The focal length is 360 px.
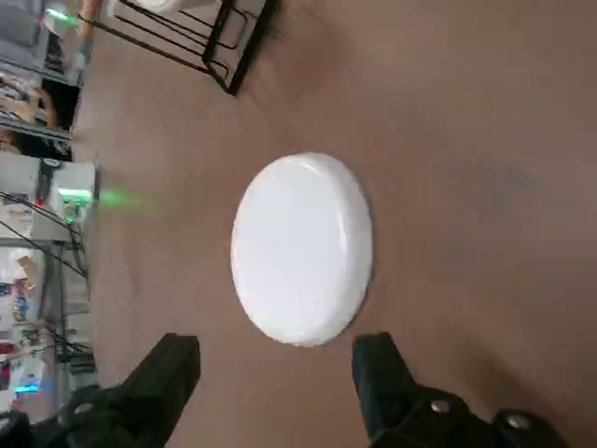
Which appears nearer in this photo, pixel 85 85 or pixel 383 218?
pixel 383 218

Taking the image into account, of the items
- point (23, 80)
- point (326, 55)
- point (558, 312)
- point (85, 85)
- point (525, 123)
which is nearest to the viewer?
point (558, 312)

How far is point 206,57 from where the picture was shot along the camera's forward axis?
546 millimetres

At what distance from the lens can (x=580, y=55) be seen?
191 millimetres

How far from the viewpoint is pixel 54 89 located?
320.5cm

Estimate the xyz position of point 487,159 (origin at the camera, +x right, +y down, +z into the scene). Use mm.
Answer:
(115, -43, 223)

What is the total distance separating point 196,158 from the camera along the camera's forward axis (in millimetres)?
559

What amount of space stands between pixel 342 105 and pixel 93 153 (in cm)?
115.1

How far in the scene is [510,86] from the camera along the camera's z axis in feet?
0.710

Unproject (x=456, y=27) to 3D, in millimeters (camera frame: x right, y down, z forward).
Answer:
(107, -139, 247)

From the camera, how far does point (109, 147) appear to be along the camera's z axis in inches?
40.69

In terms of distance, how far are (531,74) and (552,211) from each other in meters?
0.082

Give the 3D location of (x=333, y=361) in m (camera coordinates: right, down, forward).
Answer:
(0.027, 0.112, 0.302)

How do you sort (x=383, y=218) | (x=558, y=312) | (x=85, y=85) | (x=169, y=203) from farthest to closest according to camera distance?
(x=85, y=85) → (x=169, y=203) → (x=383, y=218) → (x=558, y=312)

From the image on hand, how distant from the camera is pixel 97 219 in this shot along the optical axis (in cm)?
105.9

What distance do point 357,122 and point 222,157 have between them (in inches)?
9.42

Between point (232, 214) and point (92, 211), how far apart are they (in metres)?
0.872

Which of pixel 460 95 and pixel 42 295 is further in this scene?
pixel 42 295

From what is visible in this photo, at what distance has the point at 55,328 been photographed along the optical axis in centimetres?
172.9

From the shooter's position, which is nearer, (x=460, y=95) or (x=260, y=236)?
(x=460, y=95)

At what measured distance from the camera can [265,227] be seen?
348 mm

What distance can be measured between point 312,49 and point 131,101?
0.693m

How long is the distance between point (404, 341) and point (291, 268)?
110 mm
